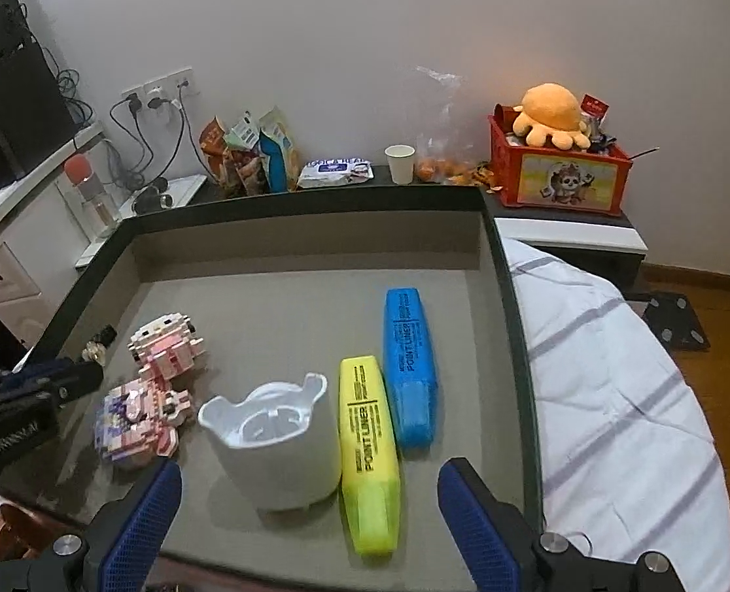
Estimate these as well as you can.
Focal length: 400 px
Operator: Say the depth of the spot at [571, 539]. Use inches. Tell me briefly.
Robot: From the viewpoint of this photo, the spot at [571, 539] is 5.7in away.
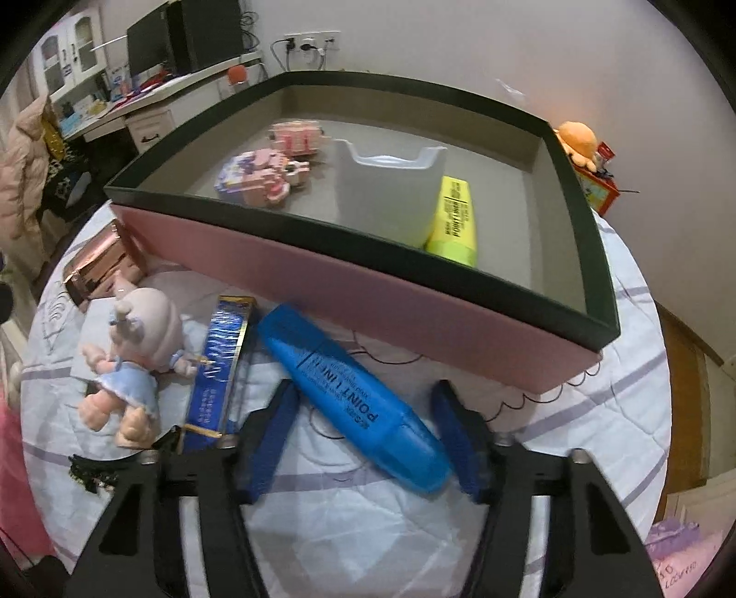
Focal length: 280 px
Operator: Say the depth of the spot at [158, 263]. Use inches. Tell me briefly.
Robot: From the viewpoint of this photo, the spot at [158, 263] is 6.0in away.
